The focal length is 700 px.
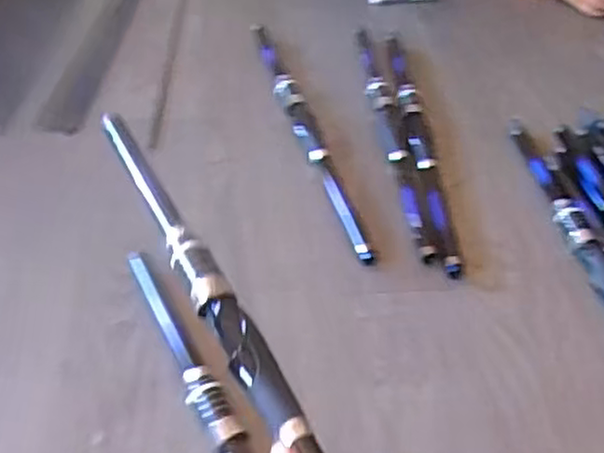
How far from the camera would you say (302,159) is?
846 millimetres

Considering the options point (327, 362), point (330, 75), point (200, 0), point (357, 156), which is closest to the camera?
point (327, 362)

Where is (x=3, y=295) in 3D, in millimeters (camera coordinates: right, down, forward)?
(-281, 65, 663)

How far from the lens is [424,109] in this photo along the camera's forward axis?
0.937 meters

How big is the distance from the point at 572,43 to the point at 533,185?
46.3 cm

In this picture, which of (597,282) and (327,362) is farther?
(597,282)

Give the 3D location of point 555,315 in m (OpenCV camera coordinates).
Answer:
(0.254, 0.089, 0.692)

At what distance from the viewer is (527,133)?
0.908 m

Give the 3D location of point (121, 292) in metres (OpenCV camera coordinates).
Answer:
(-0.175, 0.064, 0.679)

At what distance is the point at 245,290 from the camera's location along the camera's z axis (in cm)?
68.2

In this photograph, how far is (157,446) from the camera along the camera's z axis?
55.6 centimetres

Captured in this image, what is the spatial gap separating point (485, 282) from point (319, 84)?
39.9 centimetres

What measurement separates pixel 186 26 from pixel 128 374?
2.153ft

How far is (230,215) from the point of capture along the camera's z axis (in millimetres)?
762

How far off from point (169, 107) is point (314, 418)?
1.632ft

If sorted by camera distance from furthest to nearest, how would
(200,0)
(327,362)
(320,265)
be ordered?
(200,0), (320,265), (327,362)

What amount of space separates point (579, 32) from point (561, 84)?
7.57 inches

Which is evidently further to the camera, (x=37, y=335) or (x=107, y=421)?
(x=37, y=335)

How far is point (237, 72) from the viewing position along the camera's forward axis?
3.329ft

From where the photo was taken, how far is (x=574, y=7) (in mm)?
1254

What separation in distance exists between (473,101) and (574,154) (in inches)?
7.29

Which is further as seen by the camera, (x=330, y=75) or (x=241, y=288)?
(x=330, y=75)

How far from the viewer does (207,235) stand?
28.97 inches
